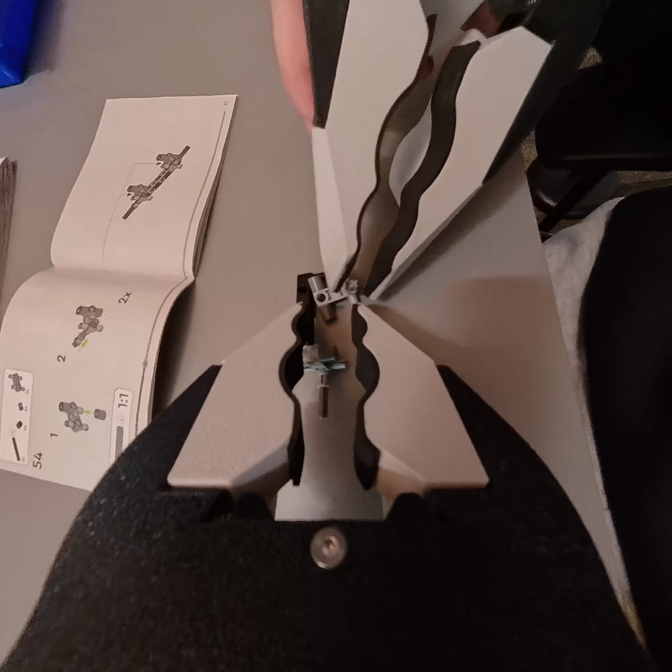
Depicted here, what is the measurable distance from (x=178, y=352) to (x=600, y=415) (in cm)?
24.8

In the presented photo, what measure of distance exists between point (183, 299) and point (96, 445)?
0.09m

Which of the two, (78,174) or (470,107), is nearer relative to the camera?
(470,107)

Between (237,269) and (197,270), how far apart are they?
0.087ft

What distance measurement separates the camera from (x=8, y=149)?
229mm

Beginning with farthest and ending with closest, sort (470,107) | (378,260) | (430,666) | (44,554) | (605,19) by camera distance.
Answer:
(605,19), (44,554), (378,260), (470,107), (430,666)

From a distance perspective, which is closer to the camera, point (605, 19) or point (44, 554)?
point (44, 554)

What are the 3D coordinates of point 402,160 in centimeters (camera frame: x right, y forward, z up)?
(3.2, 15.1, 8.7)

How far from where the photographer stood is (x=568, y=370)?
0.15 meters

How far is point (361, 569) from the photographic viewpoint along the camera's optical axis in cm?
4.7

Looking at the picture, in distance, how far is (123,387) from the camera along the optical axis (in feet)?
0.53

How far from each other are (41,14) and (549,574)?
1.554 ft

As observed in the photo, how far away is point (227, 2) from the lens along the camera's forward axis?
22.9 centimetres

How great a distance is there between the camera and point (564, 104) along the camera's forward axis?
0.22 metres

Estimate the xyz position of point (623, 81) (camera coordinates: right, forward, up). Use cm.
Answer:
(19.1, 20.7, 17.1)

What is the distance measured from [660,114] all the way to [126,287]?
353mm

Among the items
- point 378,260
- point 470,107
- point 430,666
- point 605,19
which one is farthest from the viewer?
point 605,19

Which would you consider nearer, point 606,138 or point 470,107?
point 470,107

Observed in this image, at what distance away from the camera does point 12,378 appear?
174 mm

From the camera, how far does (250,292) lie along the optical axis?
0.18 m

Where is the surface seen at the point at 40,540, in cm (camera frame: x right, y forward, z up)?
(-16.5, 16.5, -11.4)

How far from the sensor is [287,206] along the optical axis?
0.19 m
